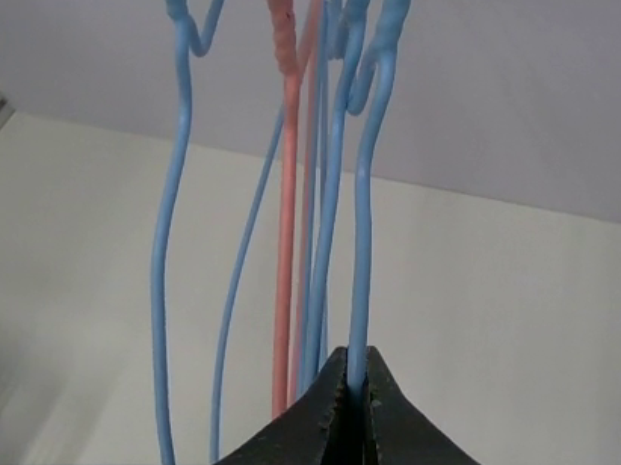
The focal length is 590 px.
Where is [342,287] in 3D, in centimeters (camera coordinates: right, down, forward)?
(3.3, 5.7, 60.5)

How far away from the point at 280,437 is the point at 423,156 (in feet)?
1.85

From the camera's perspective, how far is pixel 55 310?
0.64 meters

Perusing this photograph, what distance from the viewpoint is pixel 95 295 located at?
64.1 cm

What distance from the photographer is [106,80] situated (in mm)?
706

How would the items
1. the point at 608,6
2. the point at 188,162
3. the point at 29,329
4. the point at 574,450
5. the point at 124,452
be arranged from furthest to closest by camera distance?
the point at 188,162
the point at 29,329
the point at 124,452
the point at 574,450
the point at 608,6

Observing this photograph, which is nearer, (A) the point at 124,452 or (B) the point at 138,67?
(A) the point at 124,452

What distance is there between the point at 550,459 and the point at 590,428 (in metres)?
0.05

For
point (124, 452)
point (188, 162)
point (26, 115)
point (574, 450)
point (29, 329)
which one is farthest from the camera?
point (26, 115)

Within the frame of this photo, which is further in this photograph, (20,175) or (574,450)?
(20,175)

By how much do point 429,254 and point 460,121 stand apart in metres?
0.14

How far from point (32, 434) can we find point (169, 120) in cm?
37.2

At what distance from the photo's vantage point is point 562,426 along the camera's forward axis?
492mm

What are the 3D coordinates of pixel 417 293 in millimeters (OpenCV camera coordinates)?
(109, 62, 590)

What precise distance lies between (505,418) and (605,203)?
0.25 meters

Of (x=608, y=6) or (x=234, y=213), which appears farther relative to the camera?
(x=234, y=213)

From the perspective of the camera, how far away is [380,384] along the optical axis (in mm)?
114

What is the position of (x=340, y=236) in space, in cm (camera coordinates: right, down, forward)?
(3.3, 0.5, 64.2)

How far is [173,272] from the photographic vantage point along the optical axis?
25.40 inches

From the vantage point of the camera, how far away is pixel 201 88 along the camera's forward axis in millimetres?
660

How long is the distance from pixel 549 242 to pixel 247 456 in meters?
0.58

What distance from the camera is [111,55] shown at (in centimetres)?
66.6

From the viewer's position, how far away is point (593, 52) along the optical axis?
1.518ft
